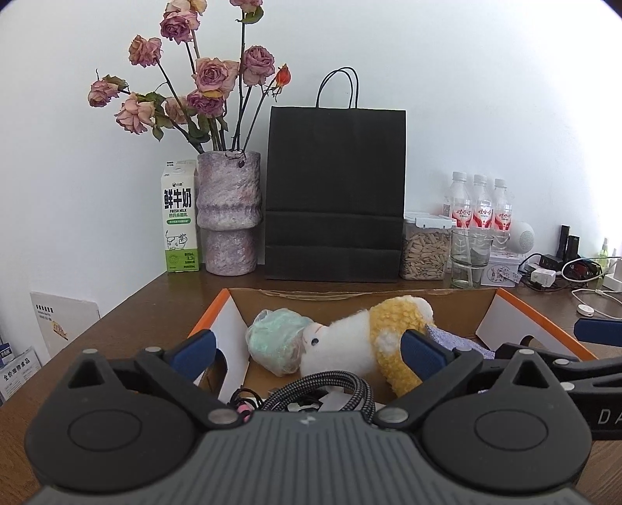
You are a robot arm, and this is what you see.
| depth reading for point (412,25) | 49 cm |
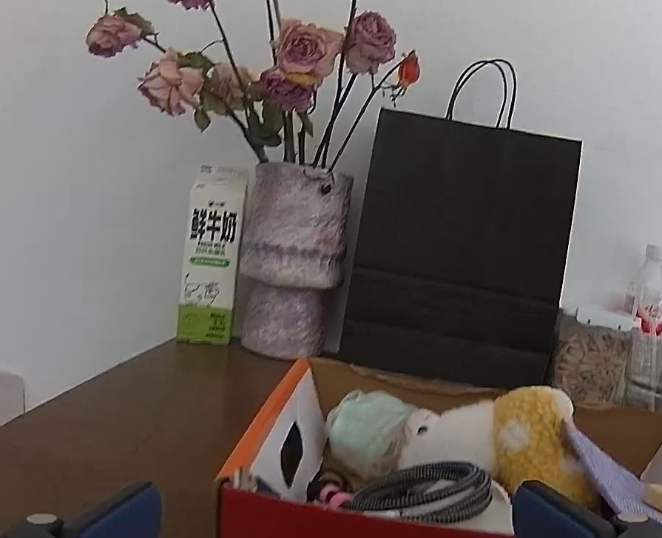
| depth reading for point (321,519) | 20 cm |
